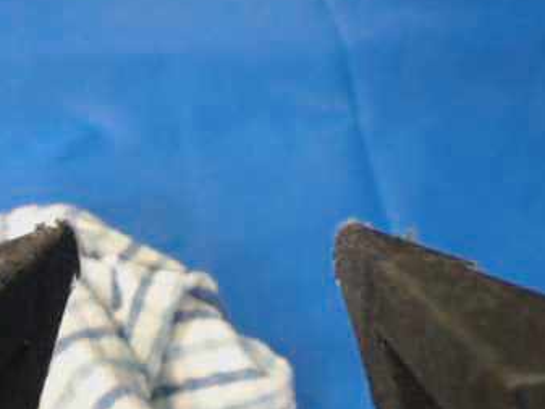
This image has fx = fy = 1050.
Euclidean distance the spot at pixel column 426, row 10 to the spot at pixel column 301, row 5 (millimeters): 70
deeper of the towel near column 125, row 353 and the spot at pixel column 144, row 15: spot at pixel column 144, row 15
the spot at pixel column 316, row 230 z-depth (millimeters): 497
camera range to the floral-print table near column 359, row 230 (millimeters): not found
